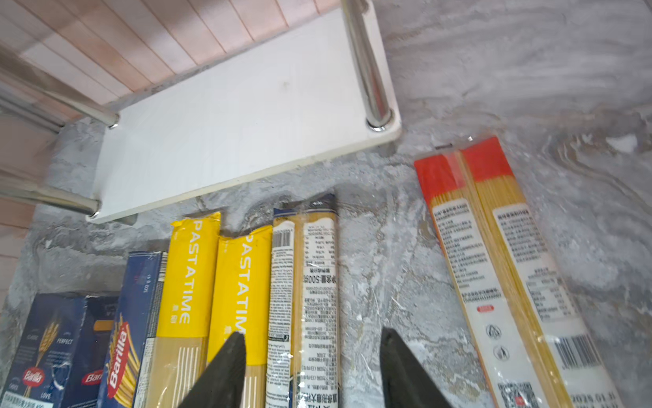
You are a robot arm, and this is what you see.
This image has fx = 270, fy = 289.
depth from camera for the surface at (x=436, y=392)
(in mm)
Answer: Close to 69 millimetres.
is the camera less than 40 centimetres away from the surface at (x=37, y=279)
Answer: No
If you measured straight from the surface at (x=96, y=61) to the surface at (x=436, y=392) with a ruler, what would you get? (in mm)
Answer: 781 millimetres
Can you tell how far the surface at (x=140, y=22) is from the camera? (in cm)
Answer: Approximately 47.1 centimetres.
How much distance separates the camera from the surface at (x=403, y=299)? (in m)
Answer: Roughly 0.293 metres from the viewpoint.
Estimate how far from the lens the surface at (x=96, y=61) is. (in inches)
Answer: That's 21.0 inches.
